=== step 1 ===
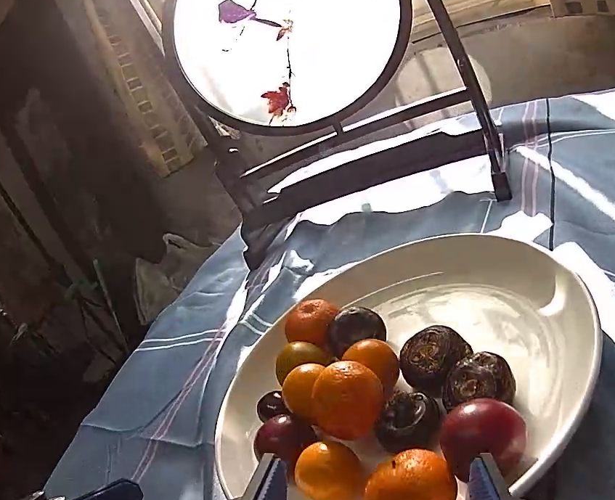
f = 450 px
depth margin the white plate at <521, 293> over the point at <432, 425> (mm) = 62
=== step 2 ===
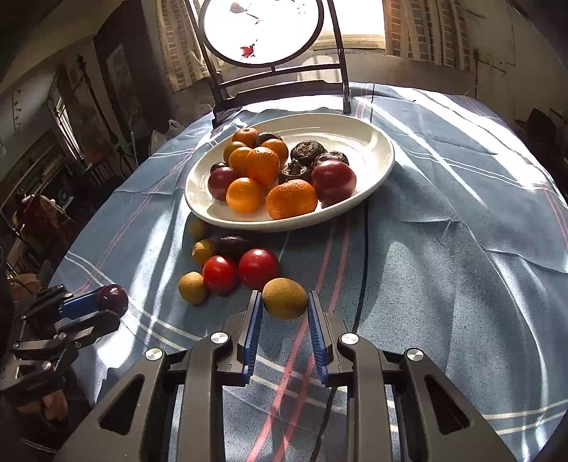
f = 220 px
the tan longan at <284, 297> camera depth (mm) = 118
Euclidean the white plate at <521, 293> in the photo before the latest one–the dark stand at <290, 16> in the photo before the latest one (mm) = 415
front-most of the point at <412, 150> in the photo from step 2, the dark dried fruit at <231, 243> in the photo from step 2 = dark dried fruit at <231, 243> in the photo from step 2
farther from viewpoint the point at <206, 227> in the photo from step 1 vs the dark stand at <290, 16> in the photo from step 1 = point at <206, 227> in the photo from step 1
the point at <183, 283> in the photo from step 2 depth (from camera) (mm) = 165
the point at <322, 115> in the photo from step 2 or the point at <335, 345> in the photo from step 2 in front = point at <335, 345> in the photo from step 2
